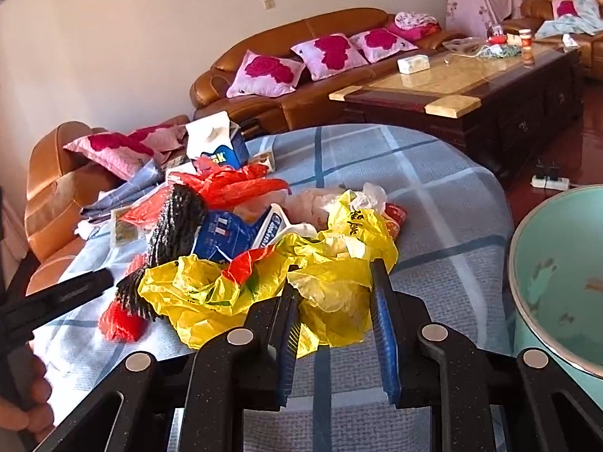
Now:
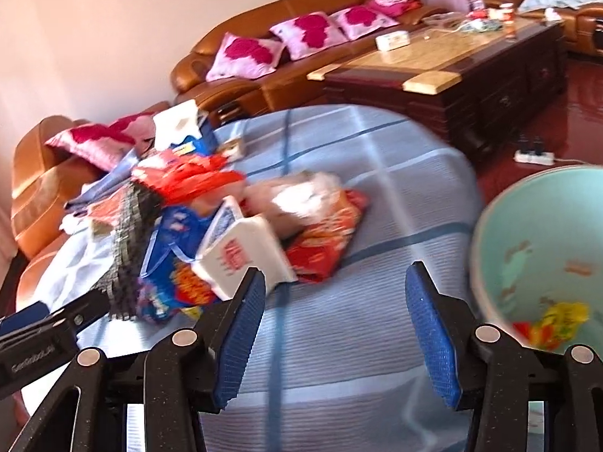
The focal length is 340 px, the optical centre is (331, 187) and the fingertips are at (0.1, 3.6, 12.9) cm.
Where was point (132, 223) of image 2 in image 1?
[172, 225]
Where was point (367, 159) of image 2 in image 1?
[403, 176]
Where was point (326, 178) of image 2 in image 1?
[376, 189]
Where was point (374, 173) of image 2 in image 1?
[411, 189]
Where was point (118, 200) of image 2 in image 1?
[155, 203]
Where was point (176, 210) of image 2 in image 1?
[218, 215]
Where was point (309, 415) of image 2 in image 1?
[359, 418]
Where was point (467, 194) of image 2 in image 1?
[501, 211]
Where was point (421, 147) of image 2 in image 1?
[455, 165]
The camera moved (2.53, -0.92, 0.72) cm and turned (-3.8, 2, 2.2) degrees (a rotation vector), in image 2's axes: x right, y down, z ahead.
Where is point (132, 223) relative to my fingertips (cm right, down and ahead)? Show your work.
Same point in image 1: (172, 225)
Lens distortion: too large to triangulate
Depth ~ 22.9 cm
Right of the camera ~ -15.3 cm
Down from the camera ~ 2.8 cm
From the fingertips = (right, down, depth) - fingertips = (-15.3, 2.8, 22.9) - (0.1, 3.6, 12.9) = (-15.4, -0.8, 10.0) cm
Would the fingertips close on that exact spot? no
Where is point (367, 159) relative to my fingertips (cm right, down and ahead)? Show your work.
Same point in image 1: (403, 176)
Lens distortion: small
Without the rotation = (403, 176) rotated by (3.8, -2, -2.2) degrees = (390, 151)
Parallax in x = 390 - 367 = 23 px
Pixels from centre = 390 - 331 = 59 px
Depth = (focal length * move right - pixels from centre * move ahead) / parallax = (340 * 2.53 - 59 * 0.72) / 23 = (860.2 - 42.48) / 23 = 817.72 / 23 = 35.6 cm
Right of the camera = (x - centre x) * depth / focal length = (367 - 331) * 35.6 / 340 = 3.8 cm
Down from the camera = (y - centre y) * depth / focal length = (159 - 187) * 35.6 / 340 = -2.9 cm
From the fingertips = (right, down, depth) - fingertips = (3.8, -2.9, 35.6) - (0.1, 3.6, 12.9) = (3.7, -6.5, 22.7) cm
Would the fingertips close on that exact spot? no
